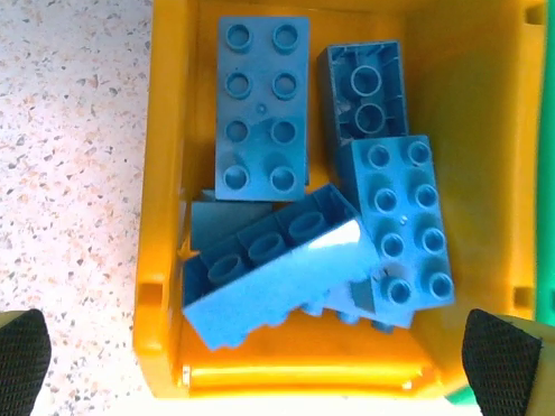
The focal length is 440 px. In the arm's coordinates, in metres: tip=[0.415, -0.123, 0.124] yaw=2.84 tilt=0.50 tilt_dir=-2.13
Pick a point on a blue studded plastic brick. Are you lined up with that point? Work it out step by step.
Blue studded plastic brick: at (261, 131)
Going straight down, the gripper lands at: (237, 287)
Offset right in the picture ≈ 0.010 m
Offset up in the picture ≈ 0.050 m
Picture right, in the arm's axes = (cos(yaw), sin(yaw)) = (cos(2.84), sin(2.84)) = (-0.955, 0.297)
Picture up, in the arm's axes = (-sin(yaw), cos(yaw)) = (-0.297, -0.955)
Move = offset right × picture right + offset up × picture up = 0.010 × (-0.955, 0.297) + 0.050 × (-0.297, -0.955) = (-0.024, -0.045) m
Goal = tip + move = (0.415, -0.123) + (-0.024, -0.045) = (0.391, -0.168) m
Distance to move = √((-0.024)² + (-0.045)²) = 0.051 m
Lined up (within 0.02 m)? 0.051 ≥ 0.02, so no
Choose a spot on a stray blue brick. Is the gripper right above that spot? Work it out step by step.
Stray blue brick: at (386, 173)
Going straight down, the gripper lands at: (237, 287)
Offset right in the picture ≈ 0.056 m
Offset up in the picture ≈ 0.036 m
Picture right, in the arm's axes = (cos(yaw), sin(yaw)) = (cos(2.84), sin(2.84)) = (-0.955, 0.297)
Picture up, in the arm's axes = (-sin(yaw), cos(yaw)) = (-0.297, -0.955)
Move = offset right × picture right + offset up × picture up = 0.056 × (-0.955, 0.297) + 0.036 × (-0.297, -0.955) = (-0.064, -0.018) m
Goal = tip + move = (0.415, -0.123) + (-0.064, -0.018) = (0.351, -0.141) m
Distance to move = √((-0.064)² + (-0.018)²) = 0.066 m
Lined up (within 0.02 m)? 0.066 ≥ 0.02, so no
